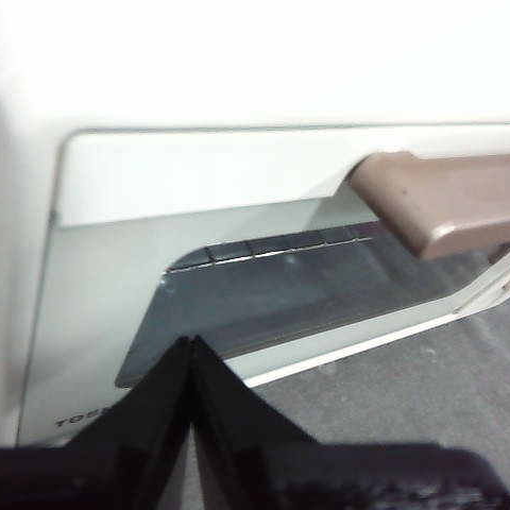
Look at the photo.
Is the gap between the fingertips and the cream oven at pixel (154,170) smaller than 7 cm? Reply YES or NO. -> YES
